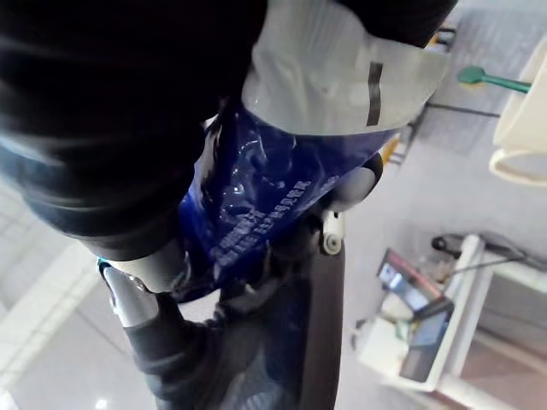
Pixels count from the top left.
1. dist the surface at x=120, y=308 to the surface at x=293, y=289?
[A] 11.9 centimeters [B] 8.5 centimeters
B
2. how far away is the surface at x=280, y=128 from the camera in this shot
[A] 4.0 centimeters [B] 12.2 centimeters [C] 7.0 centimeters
C
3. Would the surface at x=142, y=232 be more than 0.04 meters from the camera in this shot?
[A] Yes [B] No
A
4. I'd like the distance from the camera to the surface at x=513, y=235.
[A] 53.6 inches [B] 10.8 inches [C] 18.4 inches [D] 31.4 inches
D
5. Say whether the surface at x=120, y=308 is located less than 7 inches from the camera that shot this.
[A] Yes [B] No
A
